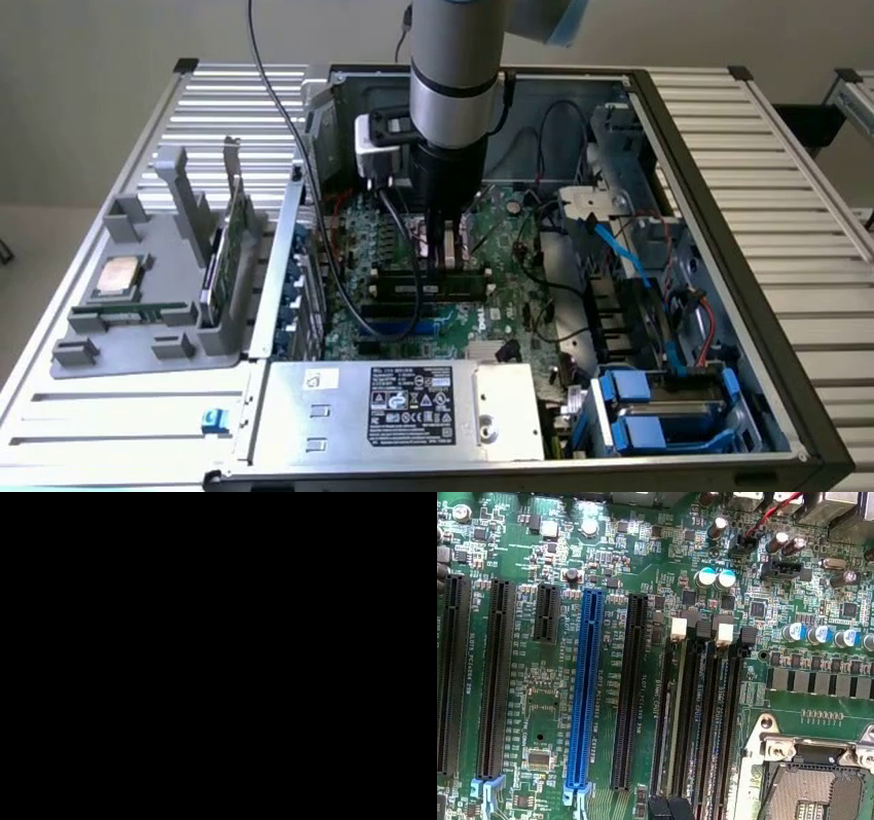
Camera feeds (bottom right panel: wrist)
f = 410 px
* **depth to the open processor socket at (818, 813):** 19.7 cm
* **camera range to the ram at (670, 731):** 19.2 cm
* **depth to the spot at pixel (474, 525):** 18.7 cm
* **the spot at pixel (603, 735) depth value:** 19.0 cm
* **true distance the spot at pixel (751, 734) to the ram at (670, 731):** 4.0 cm
* **the spot at pixel (603, 735) to the spot at pixel (701, 573) dist:** 8.8 cm
